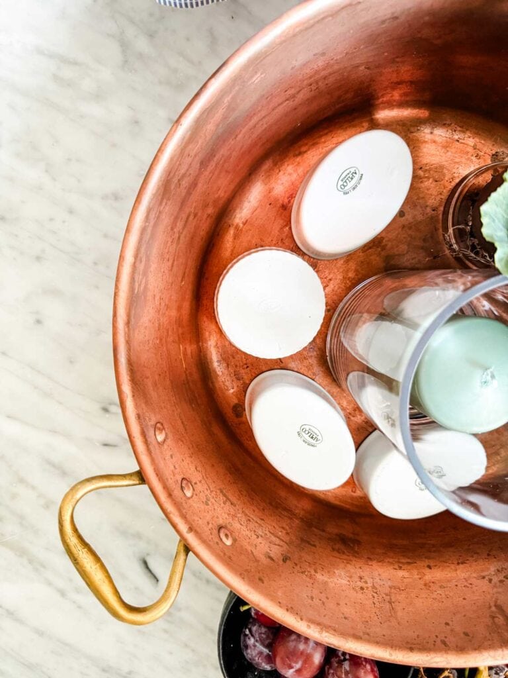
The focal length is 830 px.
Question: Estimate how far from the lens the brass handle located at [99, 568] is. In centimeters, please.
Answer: The camera is 58.9 cm from the brass handle located at [99, 568].

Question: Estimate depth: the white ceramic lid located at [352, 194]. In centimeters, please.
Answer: About 63.8 cm from the camera.

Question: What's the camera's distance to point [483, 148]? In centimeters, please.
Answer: 69.3 cm.

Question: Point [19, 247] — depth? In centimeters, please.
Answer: About 72.7 cm from the camera.

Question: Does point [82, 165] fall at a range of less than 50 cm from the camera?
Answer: No.

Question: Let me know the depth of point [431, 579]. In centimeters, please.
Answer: Roughly 65.9 cm from the viewpoint.

